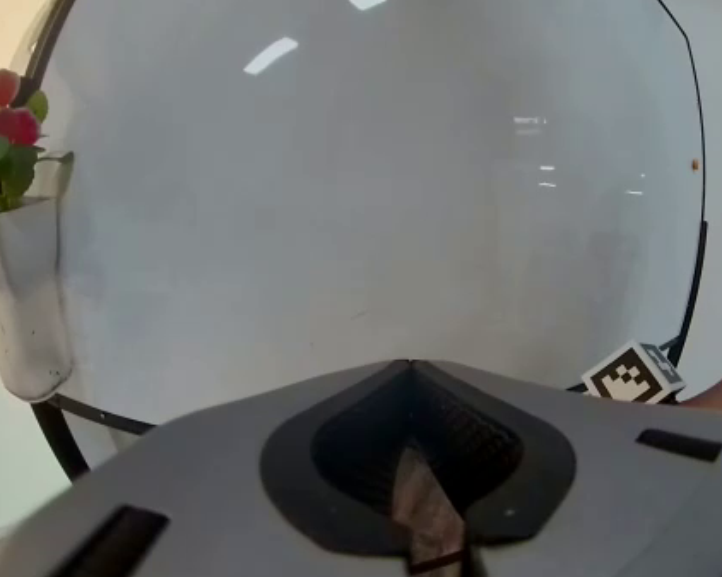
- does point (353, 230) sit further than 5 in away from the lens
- Yes.
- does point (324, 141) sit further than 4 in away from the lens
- Yes.
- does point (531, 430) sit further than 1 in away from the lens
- Yes.
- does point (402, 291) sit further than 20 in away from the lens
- No.
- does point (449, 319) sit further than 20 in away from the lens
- No.
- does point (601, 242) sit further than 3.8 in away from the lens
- Yes.
